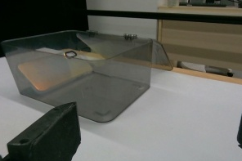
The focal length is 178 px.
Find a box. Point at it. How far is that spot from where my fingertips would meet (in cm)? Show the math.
Where the fingertips would meet: at (157, 108), depth ≈ 11.2 cm
Box: at (81, 77), depth ≈ 23.9 cm
Forward = object depth - fingertip depth = 23.9 - 11.2 = 12.7 cm
Right of the fingertips ≈ -9.3 cm
Down from the fingertips ≈ -3.4 cm
Distance = √(forward² + right² + down²) = √(12.7² + (-9.3)² + (-3.4)²) = 16.1 cm
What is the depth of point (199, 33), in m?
1.328
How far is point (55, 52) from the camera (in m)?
0.400
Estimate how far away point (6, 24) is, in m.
0.929
